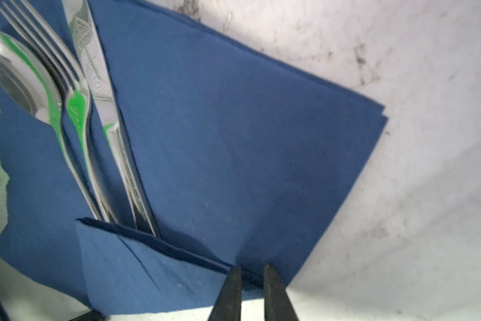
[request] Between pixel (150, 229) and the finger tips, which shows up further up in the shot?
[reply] pixel (150, 229)
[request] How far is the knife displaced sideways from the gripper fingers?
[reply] left: 0.079 metres
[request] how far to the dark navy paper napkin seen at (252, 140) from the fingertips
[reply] 0.062 metres
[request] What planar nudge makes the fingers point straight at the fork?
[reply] left: 0.097 metres, up: 0.081 metres
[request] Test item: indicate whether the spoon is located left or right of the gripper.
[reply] left
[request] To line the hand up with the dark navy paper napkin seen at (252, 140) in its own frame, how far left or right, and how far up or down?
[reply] right: 0.002 metres, up: 0.061 metres
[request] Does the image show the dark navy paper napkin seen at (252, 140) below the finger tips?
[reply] no
